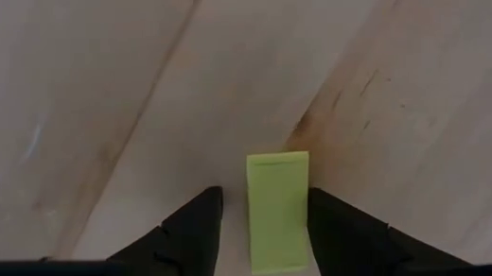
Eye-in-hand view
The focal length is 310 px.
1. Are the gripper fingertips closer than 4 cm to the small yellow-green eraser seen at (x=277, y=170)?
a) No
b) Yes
b
